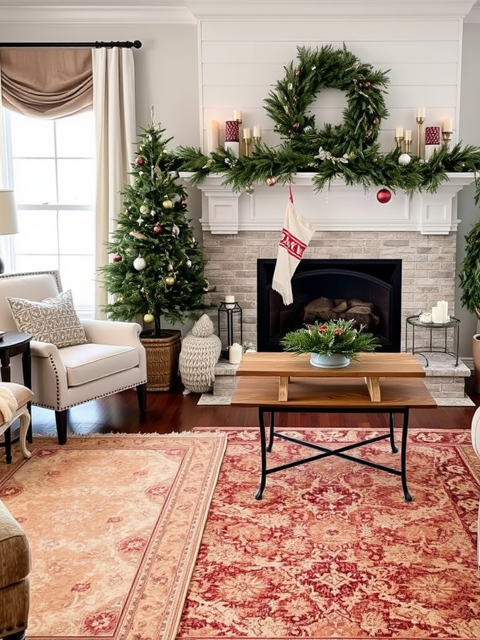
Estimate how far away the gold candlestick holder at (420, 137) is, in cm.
480.1
